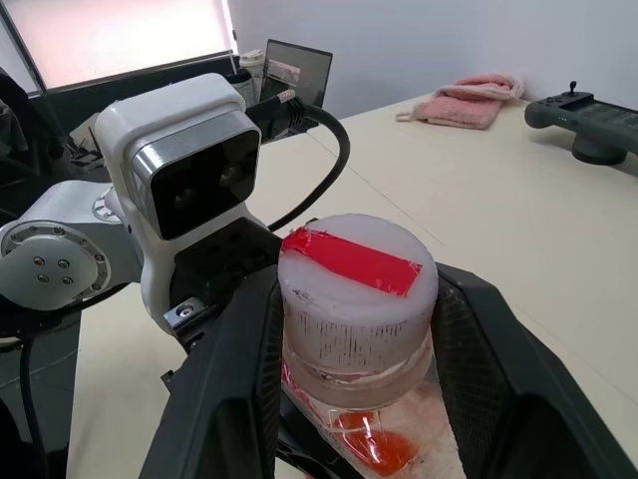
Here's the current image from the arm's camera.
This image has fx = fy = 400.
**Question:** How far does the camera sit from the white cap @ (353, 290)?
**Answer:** 3.2 inches, roughly.

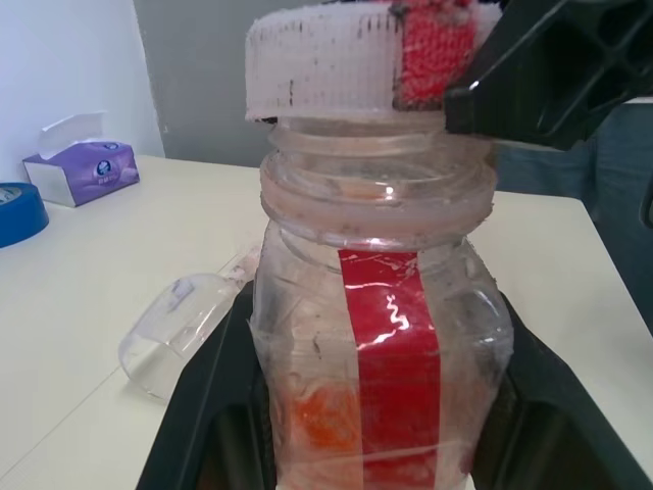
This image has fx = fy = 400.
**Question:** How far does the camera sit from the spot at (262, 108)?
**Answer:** 2.5 inches, roughly.

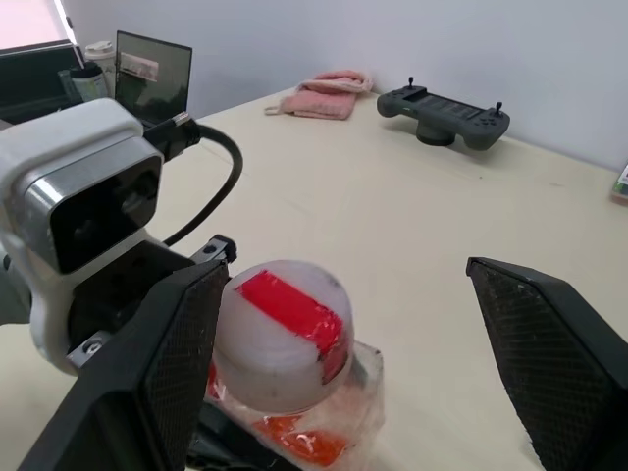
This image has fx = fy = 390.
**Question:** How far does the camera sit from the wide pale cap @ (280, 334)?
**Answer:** 4.1 inches, roughly.

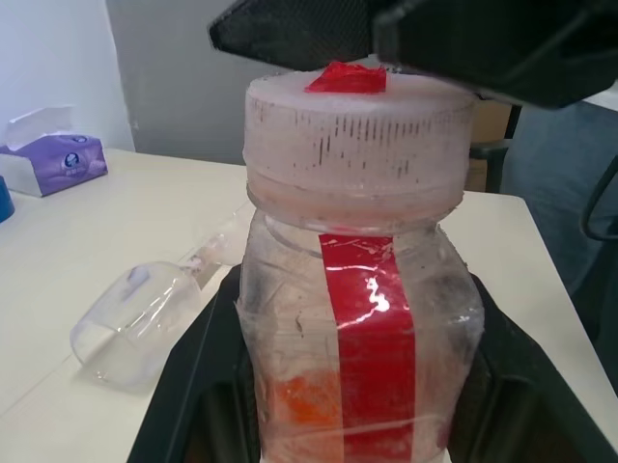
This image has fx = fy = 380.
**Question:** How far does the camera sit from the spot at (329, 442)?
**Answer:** 2.5 inches, roughly.

